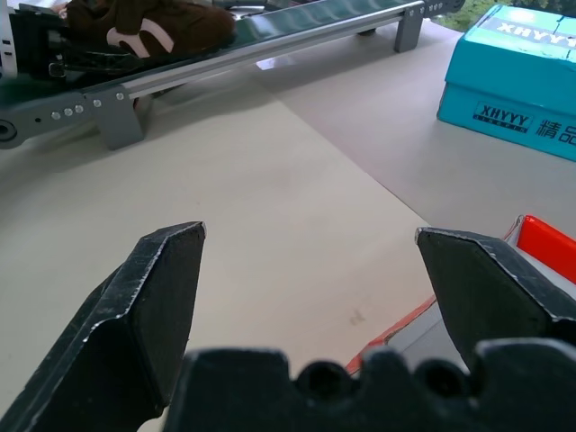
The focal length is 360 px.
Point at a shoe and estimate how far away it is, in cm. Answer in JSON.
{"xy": [153, 29], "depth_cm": 32.7}
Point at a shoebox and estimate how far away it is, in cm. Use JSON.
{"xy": [510, 76], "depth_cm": 35.5}
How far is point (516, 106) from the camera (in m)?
0.36
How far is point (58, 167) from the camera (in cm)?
34.9
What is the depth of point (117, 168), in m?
0.34
